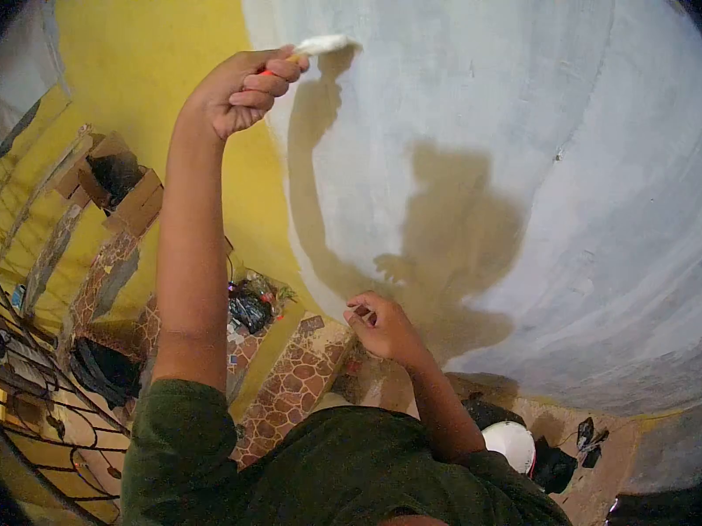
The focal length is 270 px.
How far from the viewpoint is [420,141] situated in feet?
1.23

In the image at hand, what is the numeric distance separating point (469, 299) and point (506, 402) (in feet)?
3.69

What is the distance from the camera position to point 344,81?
0.33 metres

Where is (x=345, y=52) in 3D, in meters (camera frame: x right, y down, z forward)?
(-0.008, -0.288, 0.285)

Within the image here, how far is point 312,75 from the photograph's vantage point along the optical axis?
0.34 m

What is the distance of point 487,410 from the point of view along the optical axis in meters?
0.94

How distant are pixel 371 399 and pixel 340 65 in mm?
1535

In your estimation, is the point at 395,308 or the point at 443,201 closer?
the point at 395,308

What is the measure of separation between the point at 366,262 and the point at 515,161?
1.641 ft

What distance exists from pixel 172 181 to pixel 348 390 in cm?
140.9

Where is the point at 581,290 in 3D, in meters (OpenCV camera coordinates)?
(0.510, 0.063, 0.430)

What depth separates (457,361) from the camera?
44.50 inches

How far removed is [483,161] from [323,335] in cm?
125.6

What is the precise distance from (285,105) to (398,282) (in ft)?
1.82

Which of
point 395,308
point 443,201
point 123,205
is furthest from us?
point 123,205

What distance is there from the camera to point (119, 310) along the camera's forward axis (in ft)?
2.89

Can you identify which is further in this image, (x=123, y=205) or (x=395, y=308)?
(x=123, y=205)

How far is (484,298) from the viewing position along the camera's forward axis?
66.2cm

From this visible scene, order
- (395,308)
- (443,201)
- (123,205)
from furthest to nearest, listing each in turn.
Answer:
(123,205) → (443,201) → (395,308)

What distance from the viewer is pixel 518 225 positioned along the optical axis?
15.91 inches

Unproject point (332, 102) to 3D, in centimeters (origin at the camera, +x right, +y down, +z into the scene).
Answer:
(-3.0, -25.7, 37.5)

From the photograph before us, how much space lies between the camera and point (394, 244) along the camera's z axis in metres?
0.64
